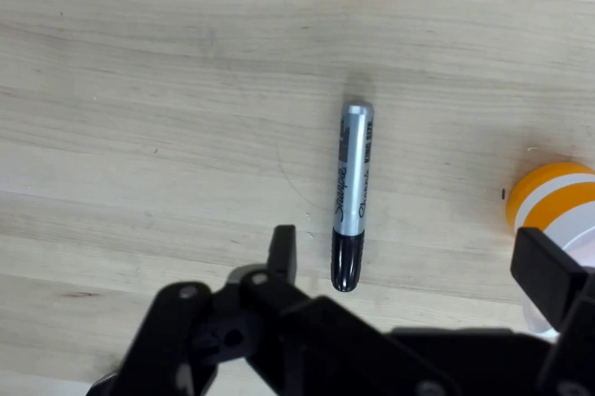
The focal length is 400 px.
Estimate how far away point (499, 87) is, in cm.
25.3
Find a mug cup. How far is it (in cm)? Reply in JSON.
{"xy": [570, 200], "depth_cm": 22.6}
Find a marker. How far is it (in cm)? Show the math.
Pixel: (355, 181)
Edge pixels: (336, 195), (366, 197)
Apparent size = √((366 − 336)² + (197 − 195)²) = 30 px
Real size ≈ 2.0 cm
Distance from the camera = focal length × real size / apparent size = 400 × 2.0 / 30 = 26.7 cm
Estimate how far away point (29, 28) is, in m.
0.26
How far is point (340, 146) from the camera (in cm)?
26.4
